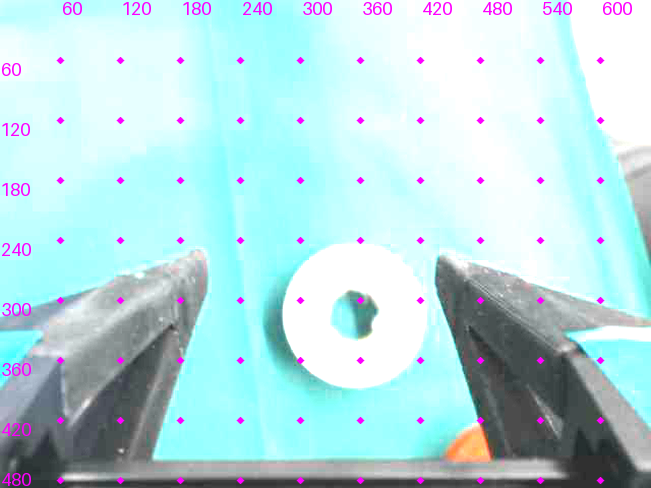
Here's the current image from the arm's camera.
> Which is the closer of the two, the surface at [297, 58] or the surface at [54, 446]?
The surface at [54, 446] is the nearer one.
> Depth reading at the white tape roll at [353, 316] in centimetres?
The depth is 37.6 cm.
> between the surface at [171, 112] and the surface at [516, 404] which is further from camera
The surface at [171, 112] is the more distant one.
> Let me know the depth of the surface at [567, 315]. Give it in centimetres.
The camera is 11.0 cm from the surface at [567, 315].
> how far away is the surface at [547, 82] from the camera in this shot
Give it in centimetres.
Estimated at 40.7 cm.
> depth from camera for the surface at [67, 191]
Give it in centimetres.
38.1 cm from the camera.
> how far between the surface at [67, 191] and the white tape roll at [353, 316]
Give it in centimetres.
About 18.4 cm, straight-line.
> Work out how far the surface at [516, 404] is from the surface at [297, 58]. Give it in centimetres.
31.4 cm
